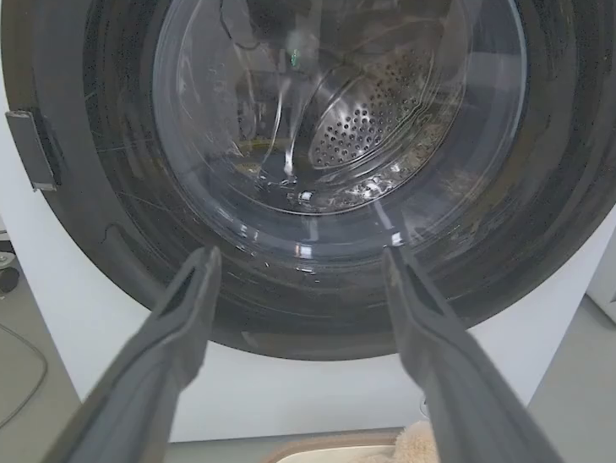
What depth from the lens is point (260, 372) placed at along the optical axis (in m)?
0.50

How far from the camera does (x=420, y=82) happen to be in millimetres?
381

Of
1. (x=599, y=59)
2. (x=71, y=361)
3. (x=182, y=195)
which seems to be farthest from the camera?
(x=71, y=361)

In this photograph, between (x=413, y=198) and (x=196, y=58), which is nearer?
(x=196, y=58)

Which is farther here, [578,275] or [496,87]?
[578,275]

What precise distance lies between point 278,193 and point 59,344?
11.73 inches

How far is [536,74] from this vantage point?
33.1 centimetres

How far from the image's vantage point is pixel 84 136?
0.32m

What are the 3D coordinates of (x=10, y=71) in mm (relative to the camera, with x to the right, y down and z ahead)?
(-208, -112, 283)

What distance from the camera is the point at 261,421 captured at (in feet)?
1.81

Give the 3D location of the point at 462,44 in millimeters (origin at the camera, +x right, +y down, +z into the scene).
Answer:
(132, -160, 351)

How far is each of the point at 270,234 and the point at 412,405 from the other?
0.33 m

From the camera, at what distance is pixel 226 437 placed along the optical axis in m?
0.56

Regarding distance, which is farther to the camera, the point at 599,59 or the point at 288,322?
the point at 288,322

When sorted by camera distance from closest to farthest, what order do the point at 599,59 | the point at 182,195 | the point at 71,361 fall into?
the point at 599,59
the point at 182,195
the point at 71,361

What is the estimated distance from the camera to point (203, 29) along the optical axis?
32.9 centimetres

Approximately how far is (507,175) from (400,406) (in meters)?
0.35

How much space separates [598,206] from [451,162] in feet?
0.44

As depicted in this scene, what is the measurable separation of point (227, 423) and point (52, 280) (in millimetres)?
292

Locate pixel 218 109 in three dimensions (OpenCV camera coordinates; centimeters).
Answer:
(-8.1, -10.9, 37.1)

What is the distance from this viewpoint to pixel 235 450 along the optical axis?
0.58 meters

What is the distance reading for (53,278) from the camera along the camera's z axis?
407mm

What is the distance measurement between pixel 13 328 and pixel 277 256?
0.69 m
